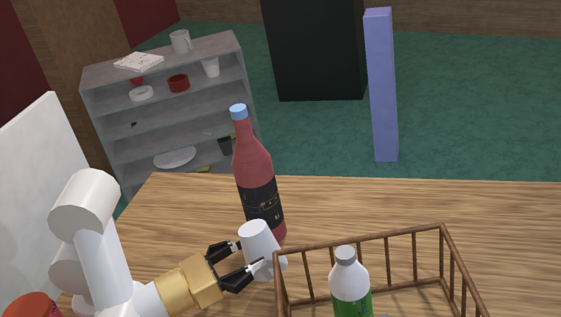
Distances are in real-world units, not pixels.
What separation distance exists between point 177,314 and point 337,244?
28.4cm

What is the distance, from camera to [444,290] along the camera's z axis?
2.881 feet

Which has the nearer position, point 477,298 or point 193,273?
point 477,298

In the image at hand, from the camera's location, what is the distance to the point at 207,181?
4.193ft

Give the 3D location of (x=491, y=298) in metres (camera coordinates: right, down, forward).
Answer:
(0.347, 0.231, 0.861)

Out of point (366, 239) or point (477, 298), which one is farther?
point (366, 239)

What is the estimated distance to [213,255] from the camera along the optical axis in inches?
36.07

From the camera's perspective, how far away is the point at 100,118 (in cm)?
247.6

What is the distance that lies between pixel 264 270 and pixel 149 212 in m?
0.434

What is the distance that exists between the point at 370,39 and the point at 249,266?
1.593 meters

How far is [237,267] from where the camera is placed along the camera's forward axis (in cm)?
101.8

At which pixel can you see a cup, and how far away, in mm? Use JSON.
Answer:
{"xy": [260, 247], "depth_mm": 873}

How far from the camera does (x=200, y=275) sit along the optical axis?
2.806ft

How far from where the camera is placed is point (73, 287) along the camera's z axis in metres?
0.905

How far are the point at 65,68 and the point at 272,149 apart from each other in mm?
1108

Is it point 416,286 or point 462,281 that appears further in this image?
point 416,286

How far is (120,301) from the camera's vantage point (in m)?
0.821

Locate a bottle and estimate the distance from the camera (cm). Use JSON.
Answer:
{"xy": [255, 176], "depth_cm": 95.6}

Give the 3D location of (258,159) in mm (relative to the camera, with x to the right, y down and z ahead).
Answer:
(-39, 2, 951)
